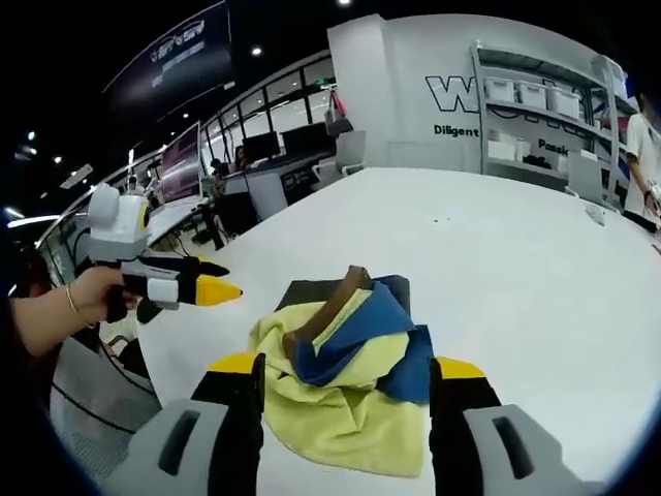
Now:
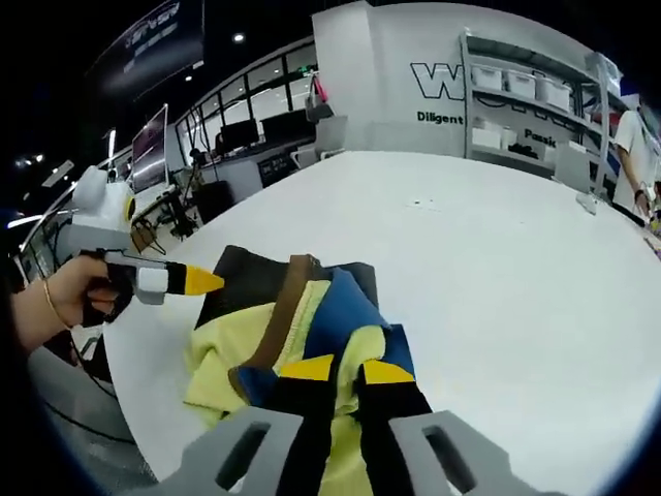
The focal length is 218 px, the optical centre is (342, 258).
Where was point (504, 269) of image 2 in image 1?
[511, 280]
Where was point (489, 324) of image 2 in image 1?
[494, 328]
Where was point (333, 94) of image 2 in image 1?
[351, 109]
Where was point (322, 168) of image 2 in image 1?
[345, 185]
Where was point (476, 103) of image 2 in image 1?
[490, 115]
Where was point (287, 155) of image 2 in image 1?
[309, 168]
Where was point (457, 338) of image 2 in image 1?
[467, 339]
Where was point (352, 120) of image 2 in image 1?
[371, 135]
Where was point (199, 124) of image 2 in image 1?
[219, 135]
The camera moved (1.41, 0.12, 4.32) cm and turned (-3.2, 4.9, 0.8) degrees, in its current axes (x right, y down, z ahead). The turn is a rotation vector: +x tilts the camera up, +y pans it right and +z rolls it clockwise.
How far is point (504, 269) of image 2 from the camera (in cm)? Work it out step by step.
Same point in image 1: (511, 280)
Lens distortion: too large to triangulate
Depth ≈ 23.8 cm
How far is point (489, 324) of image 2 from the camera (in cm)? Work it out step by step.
Same point in image 1: (494, 328)
Lens distortion: too large to triangulate
Depth ≈ 18.1 cm
